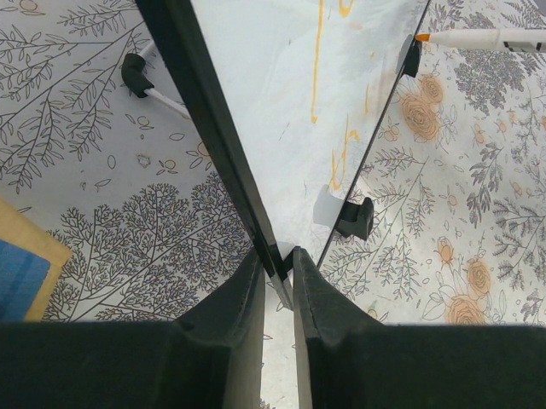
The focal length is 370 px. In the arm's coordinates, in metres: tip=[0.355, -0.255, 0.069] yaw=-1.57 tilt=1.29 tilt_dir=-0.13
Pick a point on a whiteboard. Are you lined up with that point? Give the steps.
Whiteboard: pixel (305, 53)
Going straight down, the gripper lands at: (280, 254)
Offset right in the picture: about -0.027 m, ignoring height (the point only appears right of the landing spot because of the viewpoint)
Offset up in the picture: about 0.031 m
Picture right, in the arm's axes = (cos(yaw), sin(yaw)) = (cos(-1.57), sin(-1.57)) = (0.001, -1.000)
Picture up, in the arm's axes = (-sin(yaw), cos(yaw)) = (1.000, 0.001)
Move = offset right * picture right + offset up * picture up = -0.027 * (0.001, -1.000) + 0.031 * (1.000, 0.001) = (0.031, 0.027) m
Target = tip + move = (0.355, -0.255) + (0.031, 0.027) = (0.386, -0.228) m
Length of the move = sqrt(0.031^2 + 0.027^2) = 0.041 m
Lined up (within 0.02 m)? 0.041 >= 0.02, so no
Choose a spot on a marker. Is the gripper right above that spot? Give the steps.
Marker: pixel (521, 40)
Going straight down, the gripper lands at: (280, 254)
Offset right in the picture: about 0.083 m
Offset up in the picture: about 0.090 m
Picture right, in the arm's axes = (cos(yaw), sin(yaw)) = (cos(-1.57), sin(-1.57)) = (0.001, -1.000)
Picture up, in the arm's axes = (-sin(yaw), cos(yaw)) = (1.000, 0.001)
Move = offset right * picture right + offset up * picture up = 0.083 * (0.001, -1.000) + 0.090 * (1.000, 0.001) = (0.090, -0.083) m
Target = tip + move = (0.355, -0.255) + (0.090, -0.083) = (0.445, -0.338) m
Length of the move = sqrt(0.090^2 + (-0.083)^2) = 0.122 m
Lined up (within 0.02 m)? 0.122 >= 0.02, so no
